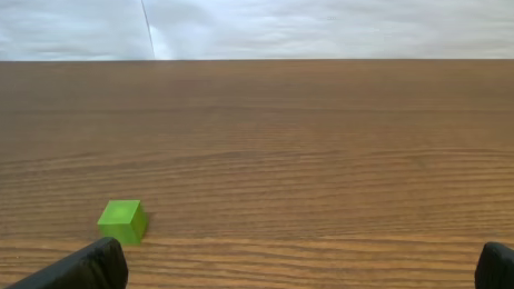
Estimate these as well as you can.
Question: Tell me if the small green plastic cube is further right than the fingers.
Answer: No.

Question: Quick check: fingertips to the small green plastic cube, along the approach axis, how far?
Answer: 6.0 in.

